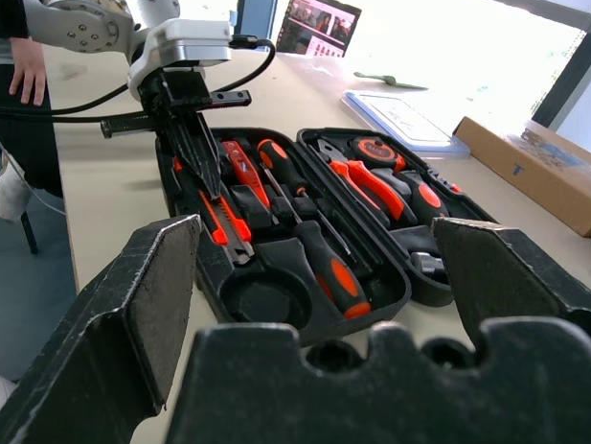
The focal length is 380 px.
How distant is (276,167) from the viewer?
363mm

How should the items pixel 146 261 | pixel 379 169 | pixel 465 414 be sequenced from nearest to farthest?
pixel 465 414
pixel 146 261
pixel 379 169

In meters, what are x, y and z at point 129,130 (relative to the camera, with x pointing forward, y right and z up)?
(0.331, -0.147, 0.081)

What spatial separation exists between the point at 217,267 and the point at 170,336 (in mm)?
180

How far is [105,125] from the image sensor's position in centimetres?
32.5

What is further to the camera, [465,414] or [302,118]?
[302,118]

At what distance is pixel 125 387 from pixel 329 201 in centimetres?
28.3

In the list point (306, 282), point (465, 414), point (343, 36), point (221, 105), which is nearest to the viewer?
point (465, 414)

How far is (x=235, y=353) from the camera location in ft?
0.159

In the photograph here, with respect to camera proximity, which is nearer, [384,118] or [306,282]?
[306,282]

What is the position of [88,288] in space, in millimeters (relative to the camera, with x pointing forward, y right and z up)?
(62, -35, -11)

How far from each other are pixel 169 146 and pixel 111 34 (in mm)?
104

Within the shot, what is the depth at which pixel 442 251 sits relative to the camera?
0.101 meters

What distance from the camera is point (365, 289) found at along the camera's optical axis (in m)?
0.280

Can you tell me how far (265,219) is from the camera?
0.296 meters

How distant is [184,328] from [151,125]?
0.944ft

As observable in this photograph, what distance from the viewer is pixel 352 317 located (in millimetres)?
243

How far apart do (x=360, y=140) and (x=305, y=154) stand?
0.337 feet

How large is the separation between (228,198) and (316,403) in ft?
0.898

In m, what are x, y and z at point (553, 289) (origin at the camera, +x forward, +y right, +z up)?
(0.061, 0.042, -0.011)

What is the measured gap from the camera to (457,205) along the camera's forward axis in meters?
0.397

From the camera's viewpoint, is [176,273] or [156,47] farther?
[156,47]

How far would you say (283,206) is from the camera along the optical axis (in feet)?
1.014
